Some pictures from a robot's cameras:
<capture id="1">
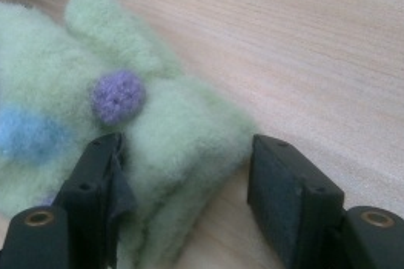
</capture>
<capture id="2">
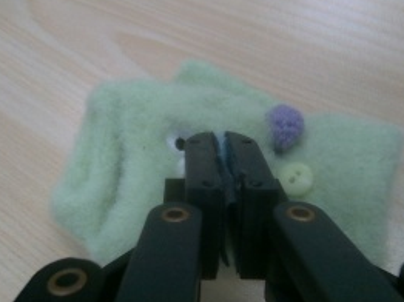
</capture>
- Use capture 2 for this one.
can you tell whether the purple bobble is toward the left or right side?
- Right
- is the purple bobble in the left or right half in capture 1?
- Left
